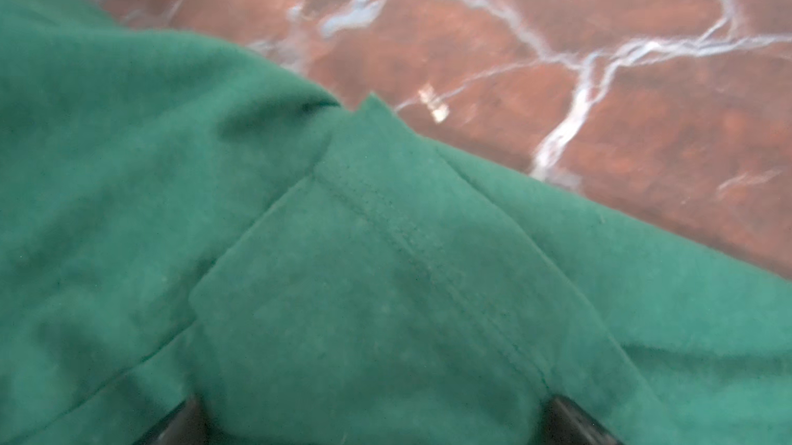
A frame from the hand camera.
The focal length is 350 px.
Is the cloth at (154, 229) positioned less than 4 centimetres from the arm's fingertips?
nope

